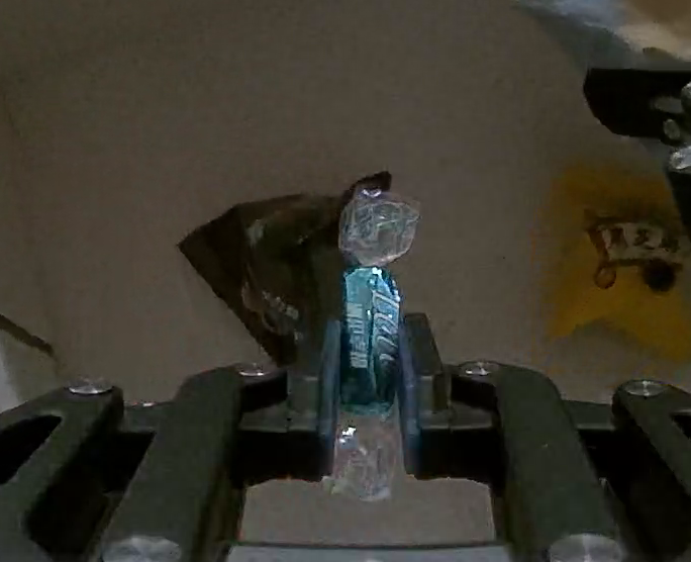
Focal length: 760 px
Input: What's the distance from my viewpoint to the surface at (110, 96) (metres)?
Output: 0.235 m.
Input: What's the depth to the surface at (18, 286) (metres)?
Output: 0.198 m.
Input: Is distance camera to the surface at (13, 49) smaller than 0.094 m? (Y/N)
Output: N.
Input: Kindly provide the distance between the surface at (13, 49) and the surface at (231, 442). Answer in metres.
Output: 0.186 m.
